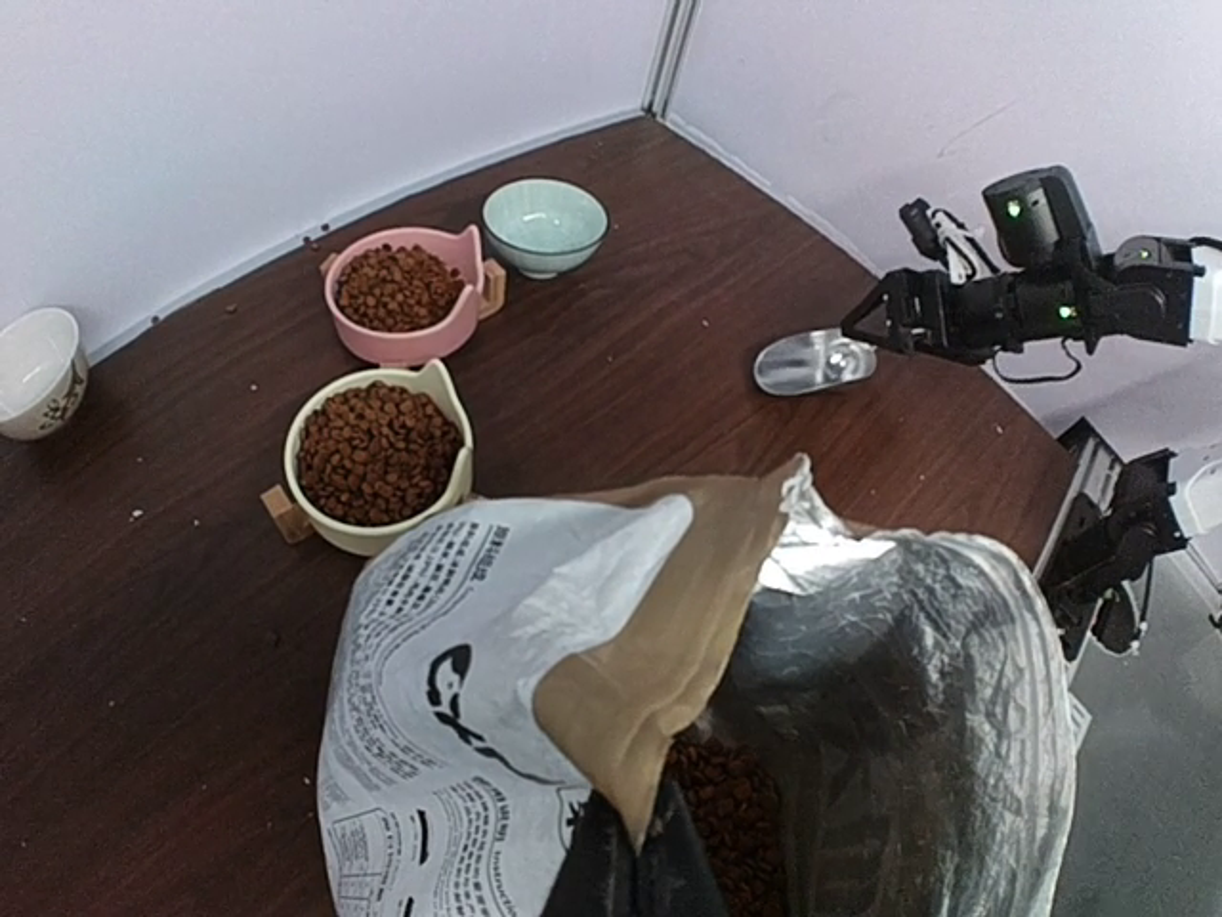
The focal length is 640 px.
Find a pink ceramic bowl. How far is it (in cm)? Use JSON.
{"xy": [401, 352], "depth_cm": 45.7}
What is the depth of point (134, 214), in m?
0.406
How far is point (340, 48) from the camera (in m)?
0.447
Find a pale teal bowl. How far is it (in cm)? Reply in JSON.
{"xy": [545, 224], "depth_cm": 57.1}
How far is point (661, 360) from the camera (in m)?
0.550
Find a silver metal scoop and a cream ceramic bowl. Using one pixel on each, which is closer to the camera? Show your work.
Silver metal scoop: at (812, 362), depth ≈ 51.9 cm
Cream ceramic bowl: at (358, 539), depth ≈ 37.3 cm
Comparison: 37.3 < 51.9
Closer: cream ceramic bowl
